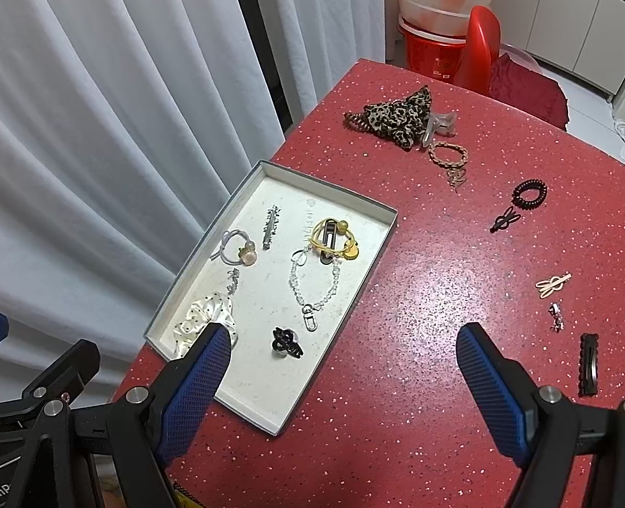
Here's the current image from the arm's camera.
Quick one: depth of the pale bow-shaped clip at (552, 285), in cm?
33.0 centimetres
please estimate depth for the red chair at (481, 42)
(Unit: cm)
63.1 centimetres
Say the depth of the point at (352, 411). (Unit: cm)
32.5 centimetres
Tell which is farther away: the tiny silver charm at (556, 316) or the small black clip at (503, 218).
the small black clip
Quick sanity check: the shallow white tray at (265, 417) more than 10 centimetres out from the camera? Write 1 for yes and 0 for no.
1
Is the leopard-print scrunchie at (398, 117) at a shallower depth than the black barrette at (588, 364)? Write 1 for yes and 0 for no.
0
